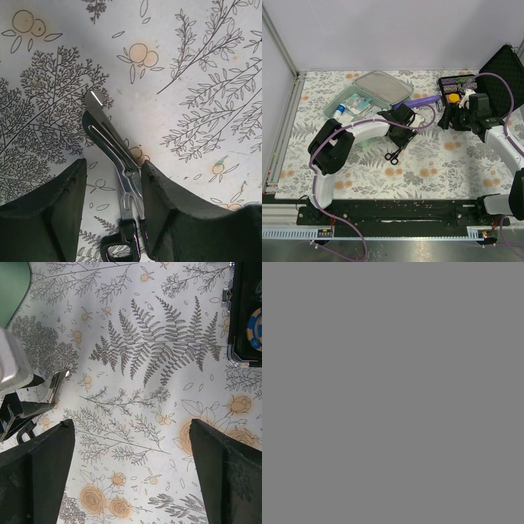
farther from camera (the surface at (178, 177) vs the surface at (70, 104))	The surface at (178, 177)
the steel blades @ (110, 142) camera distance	0.14 metres
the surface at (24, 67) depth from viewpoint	0.12 metres
